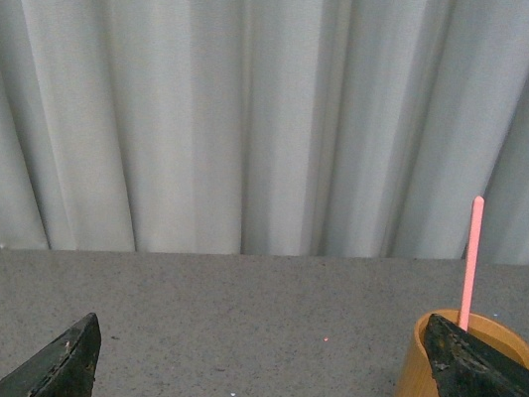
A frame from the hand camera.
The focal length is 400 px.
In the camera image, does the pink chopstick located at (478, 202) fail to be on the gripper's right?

no

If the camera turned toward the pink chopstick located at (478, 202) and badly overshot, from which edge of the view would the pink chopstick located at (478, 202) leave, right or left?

left

